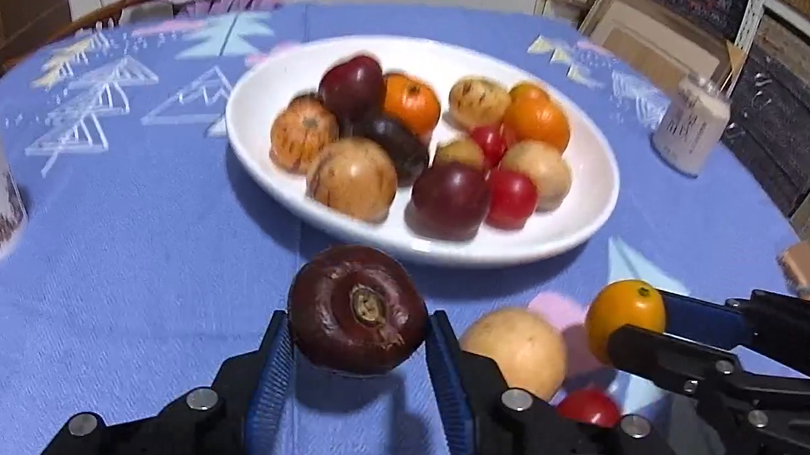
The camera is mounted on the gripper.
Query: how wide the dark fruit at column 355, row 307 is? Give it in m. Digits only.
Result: 0.040
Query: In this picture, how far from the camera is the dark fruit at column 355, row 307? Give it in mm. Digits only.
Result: 113
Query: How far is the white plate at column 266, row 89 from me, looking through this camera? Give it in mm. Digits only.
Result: 270
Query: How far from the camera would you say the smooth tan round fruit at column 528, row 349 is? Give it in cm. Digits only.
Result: 13.6
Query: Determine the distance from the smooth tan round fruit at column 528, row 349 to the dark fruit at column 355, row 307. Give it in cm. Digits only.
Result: 7.2
